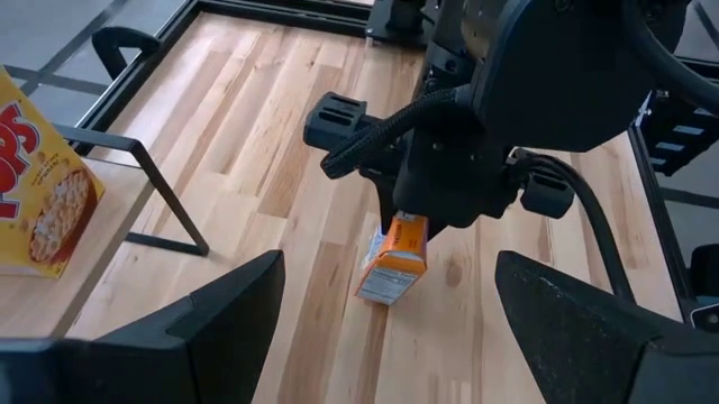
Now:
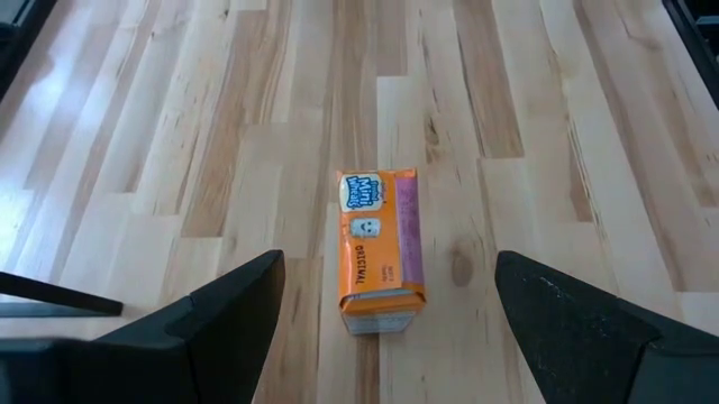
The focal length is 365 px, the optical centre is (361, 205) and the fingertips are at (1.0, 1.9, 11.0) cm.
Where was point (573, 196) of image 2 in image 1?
[539, 243]
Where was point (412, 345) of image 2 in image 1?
[410, 318]
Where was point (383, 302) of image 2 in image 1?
[404, 261]
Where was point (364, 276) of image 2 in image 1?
[398, 242]
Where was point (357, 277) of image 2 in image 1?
[394, 241]
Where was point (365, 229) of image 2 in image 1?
[405, 216]
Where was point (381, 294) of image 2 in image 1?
[405, 255]
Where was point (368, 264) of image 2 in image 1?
[402, 235]
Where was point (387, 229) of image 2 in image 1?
[418, 219]
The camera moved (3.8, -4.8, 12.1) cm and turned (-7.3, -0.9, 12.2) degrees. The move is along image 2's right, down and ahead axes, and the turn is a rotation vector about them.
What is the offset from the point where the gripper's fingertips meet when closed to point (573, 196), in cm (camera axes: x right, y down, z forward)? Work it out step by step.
In image 1: (539, 243)
Lens distortion: small
Without the rotation = (539, 243) rotated by (7.3, 0.9, -12.2) degrees = (545, 157)
Shift in y = 157 - 196 = -39 px
Pixels from centre = 157 - 205 = -48 px
Depth = (focal length · move down - pixels from centre · move ahead) / shift = (365 · (-4.8) - (-48) · 12.1) / (-39) = (-1752 - (-580.8)) / (-39) = -1171.2 / (-39) = 30.0 cm
Right of the camera ≈ 17.6 cm
Down from the camera ≈ -0.7 cm
From the fingertips = (right, down, depth) - fingertips = (17.6, -0.7, 30.0) - (1.0, 1.9, 11.0) = (16.6, -2.6, 19.0) cm
Would the fingertips close on that exact spot? no
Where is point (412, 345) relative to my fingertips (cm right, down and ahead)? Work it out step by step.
In image 1: (410, 318)
Lens distortion: small
Without the rotation = (410, 318) rotated by (7.3, 0.9, -12.2) degrees = (432, 256)
Shift in y = 256 - 345 = -89 px
Pixels from centre = 256 - 205 = 51 px
Depth = (focal length · move down - pixels from centre · move ahead) / shift = (365 · (-4.8) - 51 · 12.1) / (-89) = (-1752 - 617.1) / (-89) = -2369.1 / (-89) = 26.6 cm
Right of the camera = (x - centre x) · depth / focal length = (412 - 361) · 26.6 / 365 = 3.7 cm
Down from the camera = (y - centre y) · depth / focal length = (345 - 205) · 26.6 / 365 = 10.2 cm
From the fingertips = (right, down, depth) - fingertips = (3.7, 10.2, 26.6) - (1.0, 1.9, 11.0) = (2.7, 8.3, 15.6) cm
Would the fingertips close on that exact spot? no
